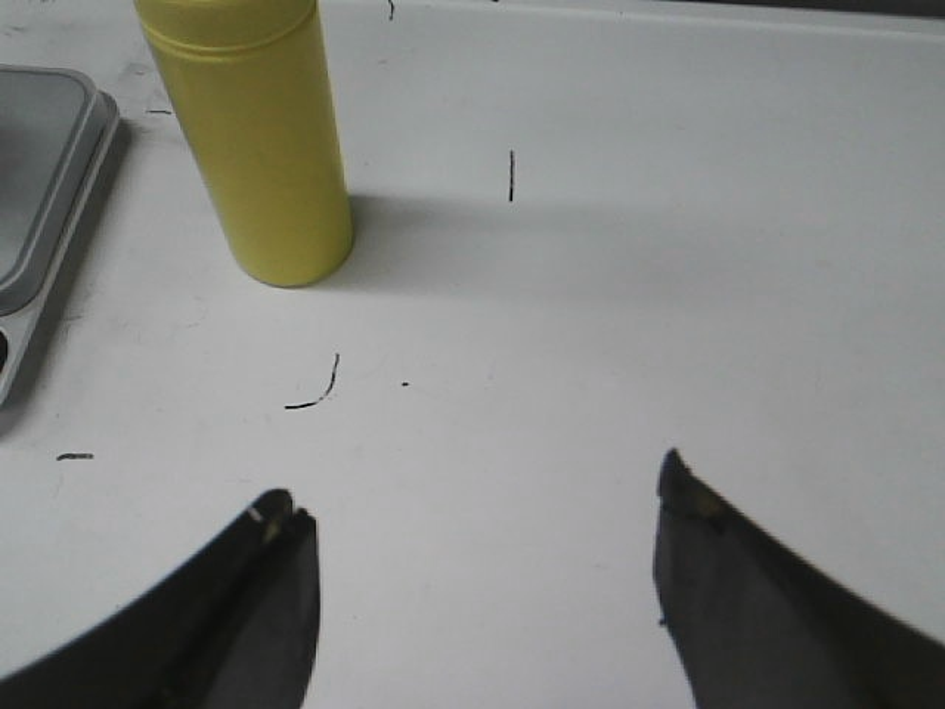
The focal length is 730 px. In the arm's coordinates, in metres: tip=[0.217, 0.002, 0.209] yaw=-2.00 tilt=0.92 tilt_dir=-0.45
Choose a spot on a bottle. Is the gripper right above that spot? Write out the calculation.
Bottle: pixel (241, 62)
Going straight down, the gripper lands at: (477, 690)
Gap right in the image ≈ -0.078 m
Gap up in the image ≈ 0.180 m
Image right, in the arm's axes = (cos(yaw), sin(yaw)) = (cos(-2.00), sin(-2.00)) = (-0.416, -0.909)
Image up, in the arm's axes = (-sin(yaw), cos(yaw)) = (0.909, -0.416)
Move = gap right × image right + gap up × image up = -0.078 × (-0.416, -0.909) + 0.180 × (0.909, -0.416) = (0.196, -0.004) m
Target = tip + move = (0.217, 0.002) + (0.196, -0.004) = (0.413, -0.002) m
Distance to move = √(0.196² + (-0.004)²) = 0.196 m
Lined up (within 0.02 m)? 0.196 ≥ 0.02, so no
